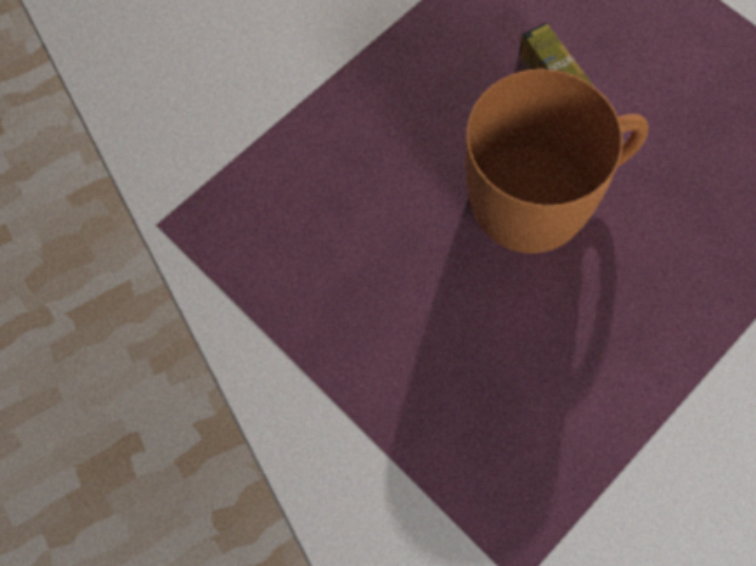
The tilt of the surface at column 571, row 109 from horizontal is 88 deg.
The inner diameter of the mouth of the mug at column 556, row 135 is 8.9 centimeters.
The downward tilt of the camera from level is 70 deg.
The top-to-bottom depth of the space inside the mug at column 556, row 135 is 8.4 centimeters.
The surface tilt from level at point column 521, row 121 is 85 deg.
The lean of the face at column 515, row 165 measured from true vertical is 90 deg.
